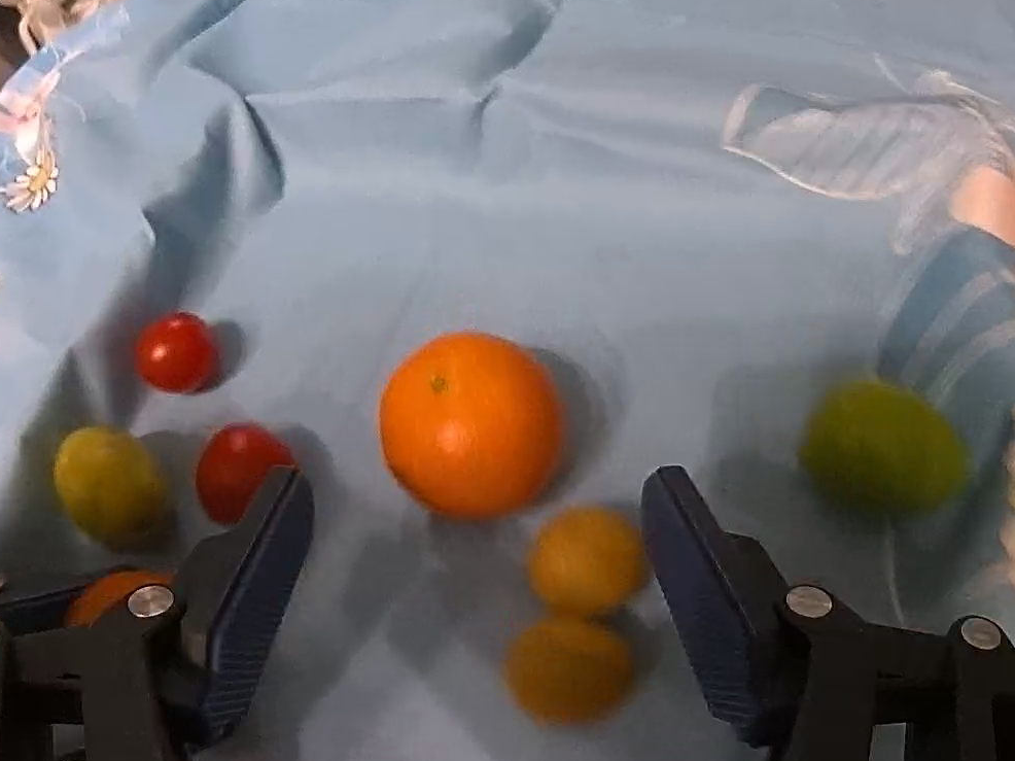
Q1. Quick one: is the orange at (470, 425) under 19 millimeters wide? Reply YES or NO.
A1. NO

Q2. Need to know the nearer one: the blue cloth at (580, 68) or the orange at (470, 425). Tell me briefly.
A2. The orange is the nearer one.

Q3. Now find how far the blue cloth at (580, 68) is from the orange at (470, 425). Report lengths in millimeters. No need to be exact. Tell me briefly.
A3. Around 146 millimeters.

